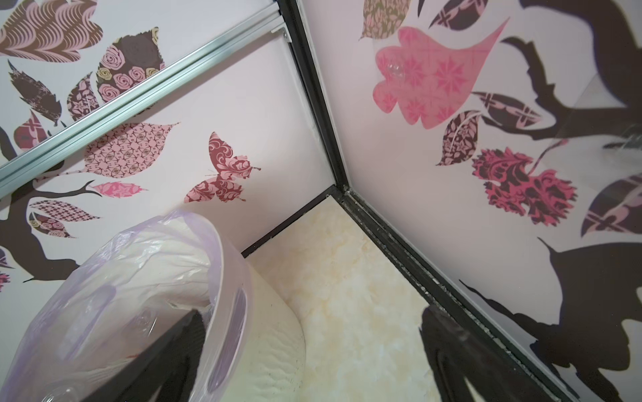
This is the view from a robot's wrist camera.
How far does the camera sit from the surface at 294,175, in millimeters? 634 mm
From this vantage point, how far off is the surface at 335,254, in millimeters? 537 mm
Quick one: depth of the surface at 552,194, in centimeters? 20 cm
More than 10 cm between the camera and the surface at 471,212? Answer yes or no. yes
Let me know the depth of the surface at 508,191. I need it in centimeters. 23 cm
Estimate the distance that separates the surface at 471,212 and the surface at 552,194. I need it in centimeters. 10 cm
